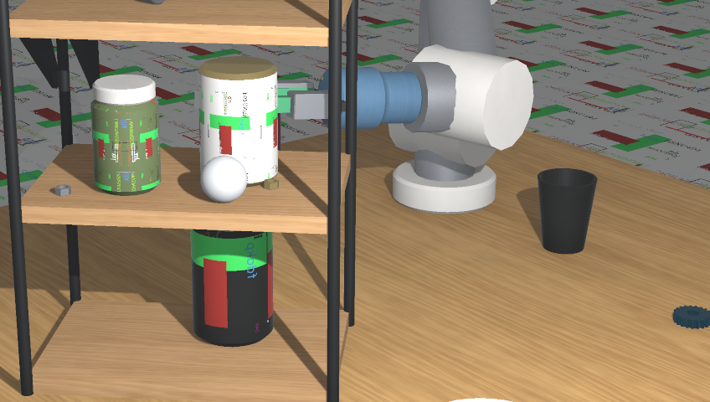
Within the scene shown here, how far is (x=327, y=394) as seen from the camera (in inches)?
56.97

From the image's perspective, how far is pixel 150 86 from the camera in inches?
55.89

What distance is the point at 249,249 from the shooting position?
150.4cm

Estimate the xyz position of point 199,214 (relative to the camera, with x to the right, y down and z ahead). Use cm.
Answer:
(-13.9, 1.2, 140.1)

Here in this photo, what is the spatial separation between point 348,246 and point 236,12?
317 mm

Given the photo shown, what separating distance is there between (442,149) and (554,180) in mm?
159

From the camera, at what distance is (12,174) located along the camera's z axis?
4.580 ft

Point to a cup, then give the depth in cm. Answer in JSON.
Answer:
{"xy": [565, 208], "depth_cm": 180.4}

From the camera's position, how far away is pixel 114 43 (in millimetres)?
5327

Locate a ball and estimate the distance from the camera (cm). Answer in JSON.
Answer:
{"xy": [223, 178], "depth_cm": 140.0}

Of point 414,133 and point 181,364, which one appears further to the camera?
point 414,133

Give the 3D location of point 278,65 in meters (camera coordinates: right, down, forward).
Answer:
(-0.249, -0.439, 5.063)

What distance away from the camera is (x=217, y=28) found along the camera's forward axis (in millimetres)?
1342

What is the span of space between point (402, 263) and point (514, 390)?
33.9 centimetres

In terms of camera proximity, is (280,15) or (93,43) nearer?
(280,15)

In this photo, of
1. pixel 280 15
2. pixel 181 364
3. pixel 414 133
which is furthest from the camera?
pixel 414 133

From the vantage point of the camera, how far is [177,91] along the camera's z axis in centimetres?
475.5

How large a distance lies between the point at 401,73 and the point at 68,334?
45.9 centimetres

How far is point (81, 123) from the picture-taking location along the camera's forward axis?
14.528 feet
